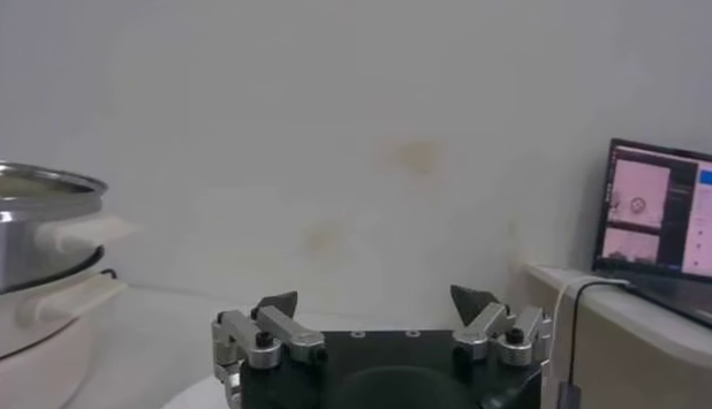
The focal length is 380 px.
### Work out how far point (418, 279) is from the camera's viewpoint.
approximately 73.0 cm

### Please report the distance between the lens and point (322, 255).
approximately 71.3 cm

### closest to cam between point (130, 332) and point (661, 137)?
point (130, 332)

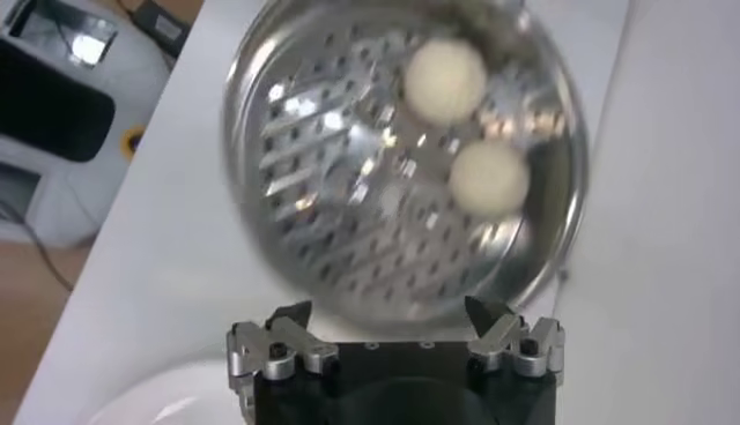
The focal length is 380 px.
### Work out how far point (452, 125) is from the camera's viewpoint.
approximately 35.6 cm

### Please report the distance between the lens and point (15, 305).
approximately 100.3 cm

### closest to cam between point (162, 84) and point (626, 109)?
point (626, 109)

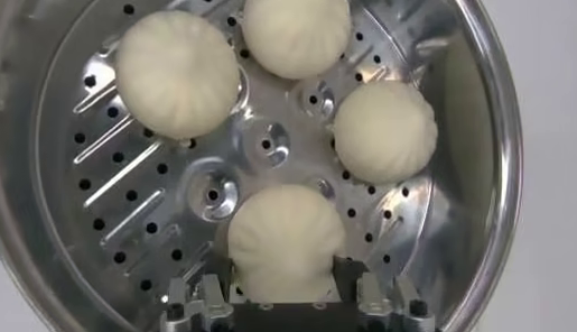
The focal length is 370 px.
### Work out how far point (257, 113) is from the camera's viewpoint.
approximately 25.0 cm

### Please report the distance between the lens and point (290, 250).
approximately 22.1 cm

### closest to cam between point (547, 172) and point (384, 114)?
point (384, 114)

